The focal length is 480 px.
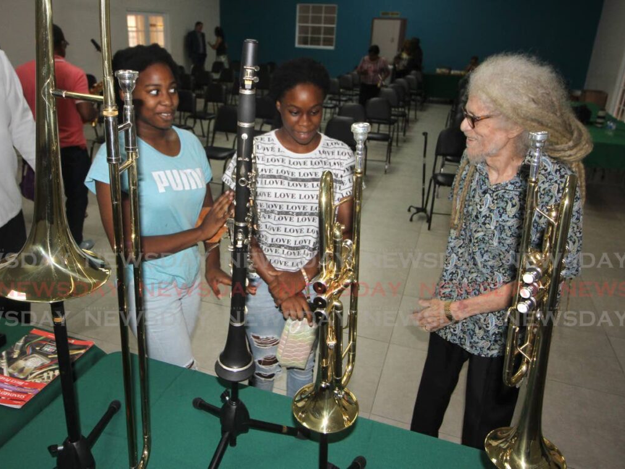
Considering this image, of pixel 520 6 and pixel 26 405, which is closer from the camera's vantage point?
pixel 26 405

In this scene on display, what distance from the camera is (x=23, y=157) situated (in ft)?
7.62

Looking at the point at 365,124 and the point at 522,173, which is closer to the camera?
the point at 365,124

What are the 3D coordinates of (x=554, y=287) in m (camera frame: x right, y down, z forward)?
(0.52, 0.11, 1.03)

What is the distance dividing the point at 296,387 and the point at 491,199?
1137 mm

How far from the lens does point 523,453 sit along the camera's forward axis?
1097 mm

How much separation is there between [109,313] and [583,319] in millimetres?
3604

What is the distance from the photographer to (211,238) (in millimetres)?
1677

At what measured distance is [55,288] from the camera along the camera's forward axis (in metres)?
0.94

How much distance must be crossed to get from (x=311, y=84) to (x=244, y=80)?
77 cm

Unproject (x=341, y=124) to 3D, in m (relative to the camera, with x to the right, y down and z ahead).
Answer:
(0.33, -1.23, 5.36)

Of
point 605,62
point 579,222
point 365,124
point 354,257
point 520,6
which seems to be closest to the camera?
point 365,124

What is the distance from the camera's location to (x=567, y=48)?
13693mm

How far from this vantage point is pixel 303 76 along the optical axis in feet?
5.83

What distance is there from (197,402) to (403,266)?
3133 millimetres

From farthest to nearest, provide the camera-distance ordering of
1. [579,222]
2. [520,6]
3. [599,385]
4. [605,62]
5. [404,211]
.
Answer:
[520,6]
[605,62]
[404,211]
[599,385]
[579,222]

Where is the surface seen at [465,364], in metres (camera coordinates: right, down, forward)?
(0.98, 0.83, 3.07)

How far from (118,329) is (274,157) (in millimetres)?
2153

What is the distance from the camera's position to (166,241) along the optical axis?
1.71 m

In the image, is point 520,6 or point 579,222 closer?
point 579,222

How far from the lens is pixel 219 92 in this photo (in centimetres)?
855

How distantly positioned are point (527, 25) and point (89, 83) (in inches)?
486

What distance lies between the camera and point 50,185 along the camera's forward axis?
0.94 m
